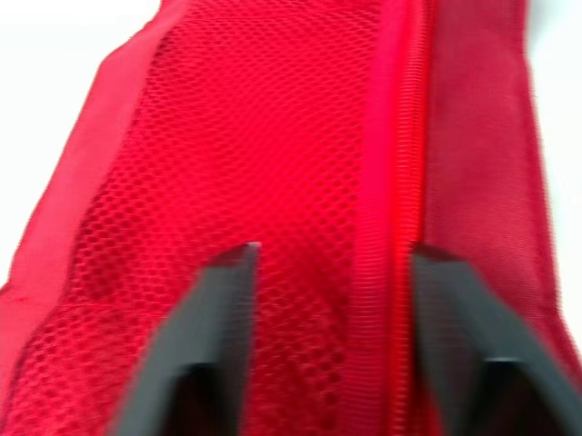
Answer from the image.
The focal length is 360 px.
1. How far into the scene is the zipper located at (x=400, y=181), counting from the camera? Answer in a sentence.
From where the picture was taken, the zipper located at (x=400, y=181) is about 0.101 m away.
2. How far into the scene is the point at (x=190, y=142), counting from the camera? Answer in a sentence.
From where the picture was taken, the point at (x=190, y=142) is about 0.128 m away.
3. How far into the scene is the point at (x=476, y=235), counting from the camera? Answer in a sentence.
From where the picture was taken, the point at (x=476, y=235) is about 0.096 m away.
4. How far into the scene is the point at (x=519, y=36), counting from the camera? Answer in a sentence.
From where the picture was taken, the point at (x=519, y=36) is about 0.122 m away.
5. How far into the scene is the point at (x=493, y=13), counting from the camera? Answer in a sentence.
From where the picture was taken, the point at (x=493, y=13) is about 0.125 m away.
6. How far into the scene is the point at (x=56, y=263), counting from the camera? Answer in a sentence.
From where the picture was taken, the point at (x=56, y=263) is about 0.114 m away.
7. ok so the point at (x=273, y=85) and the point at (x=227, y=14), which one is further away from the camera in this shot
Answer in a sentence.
Comparing the point at (x=273, y=85) with the point at (x=227, y=14), the object at greater depth is the point at (x=227, y=14).
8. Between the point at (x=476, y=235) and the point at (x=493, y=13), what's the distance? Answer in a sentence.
distance from the point at (x=476, y=235) to the point at (x=493, y=13) is roughly 0.086 m
